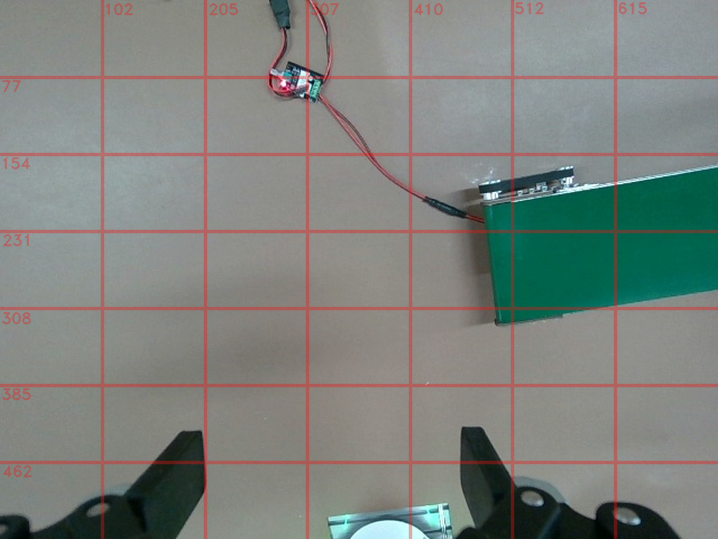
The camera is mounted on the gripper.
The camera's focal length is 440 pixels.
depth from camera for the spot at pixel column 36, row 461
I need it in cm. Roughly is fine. Its depth is about 69 centimetres.
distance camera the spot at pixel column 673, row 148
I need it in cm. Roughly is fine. Looks like 56 centimetres.
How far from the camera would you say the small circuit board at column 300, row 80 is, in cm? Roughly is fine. Roughly 54 centimetres from the viewpoint.
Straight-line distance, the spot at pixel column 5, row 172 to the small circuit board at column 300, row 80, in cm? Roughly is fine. 42 centimetres or so.
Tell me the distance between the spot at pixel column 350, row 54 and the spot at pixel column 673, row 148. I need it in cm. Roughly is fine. They're about 43 centimetres apart.
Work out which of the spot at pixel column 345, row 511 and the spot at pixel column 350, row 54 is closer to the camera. The closer one is the spot at pixel column 350, row 54.
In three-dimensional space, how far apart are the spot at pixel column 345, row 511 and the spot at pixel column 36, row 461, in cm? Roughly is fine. Somewhere around 50 centimetres.
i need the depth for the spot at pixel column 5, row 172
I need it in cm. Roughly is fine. It's about 59 centimetres away.
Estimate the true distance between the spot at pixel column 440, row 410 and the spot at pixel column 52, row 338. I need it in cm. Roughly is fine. I'd say 59 centimetres.
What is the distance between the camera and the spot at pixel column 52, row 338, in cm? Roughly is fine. Maybe 64 centimetres.
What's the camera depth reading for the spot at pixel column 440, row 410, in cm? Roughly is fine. Roughly 65 centimetres.
